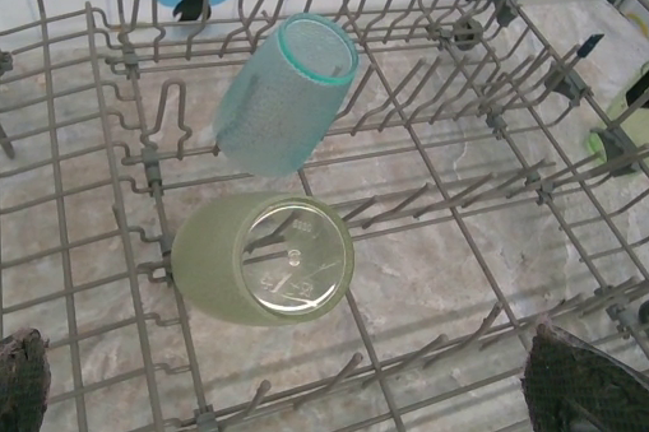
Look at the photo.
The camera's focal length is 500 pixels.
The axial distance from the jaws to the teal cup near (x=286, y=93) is 0.220 m.
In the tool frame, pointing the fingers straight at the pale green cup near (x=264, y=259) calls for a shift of 0.009 m left and 0.055 m down.
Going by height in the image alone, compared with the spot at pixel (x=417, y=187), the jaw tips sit lower.
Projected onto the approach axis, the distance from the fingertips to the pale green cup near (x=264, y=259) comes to 0.108 m.
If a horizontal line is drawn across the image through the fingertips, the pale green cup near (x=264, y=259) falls above it.
